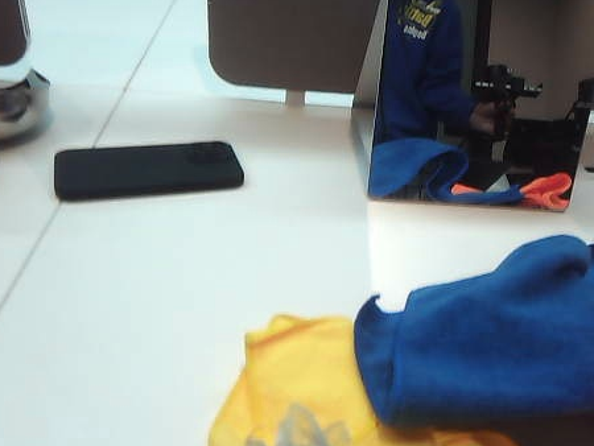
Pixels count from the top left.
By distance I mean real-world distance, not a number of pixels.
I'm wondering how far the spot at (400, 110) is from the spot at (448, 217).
around 10.7 cm

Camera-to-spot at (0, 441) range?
around 32.7 cm

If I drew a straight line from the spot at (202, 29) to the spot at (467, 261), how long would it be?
around 63.7 cm

